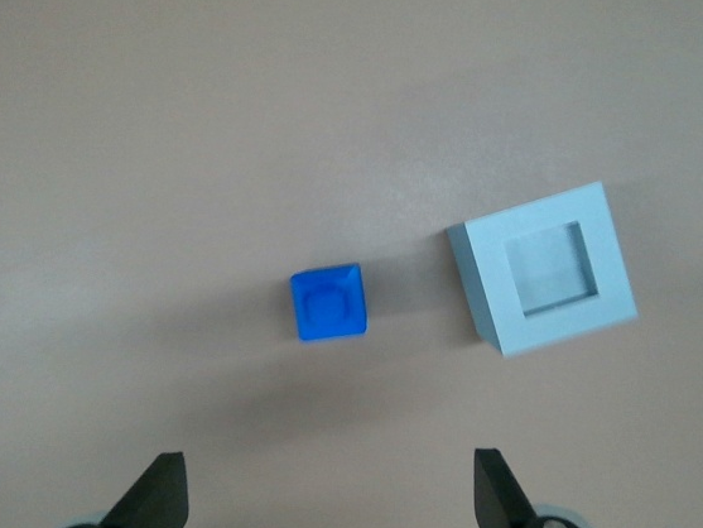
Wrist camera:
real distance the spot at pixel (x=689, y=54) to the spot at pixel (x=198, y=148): 37.7 cm.
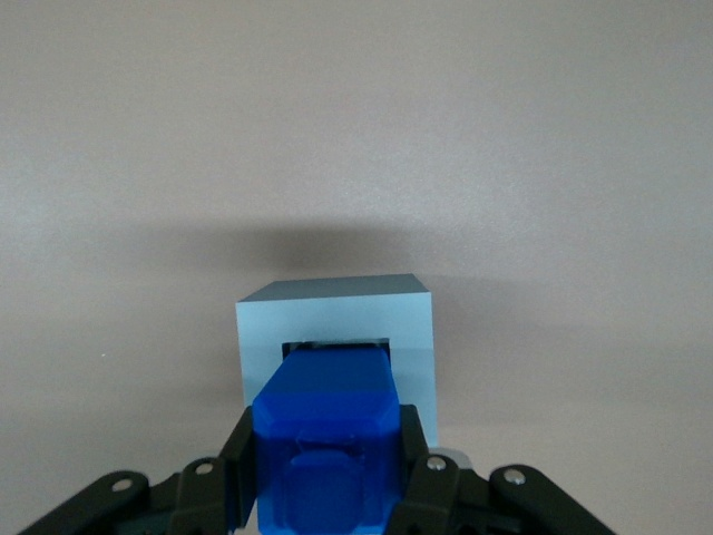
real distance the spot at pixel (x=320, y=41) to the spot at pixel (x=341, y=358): 19.3 cm.
